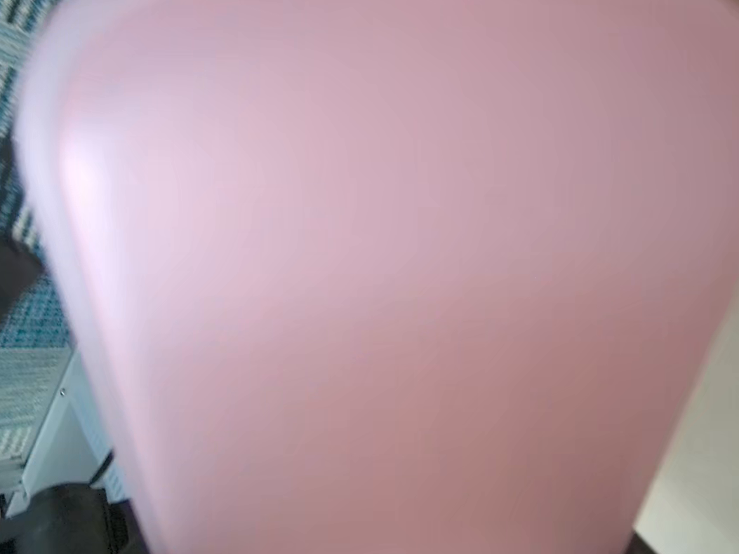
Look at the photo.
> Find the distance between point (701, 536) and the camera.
Around 23.3 cm
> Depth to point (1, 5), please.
Around 43.8 cm
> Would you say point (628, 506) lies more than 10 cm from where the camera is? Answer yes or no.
No
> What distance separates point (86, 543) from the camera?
Around 37.0 cm
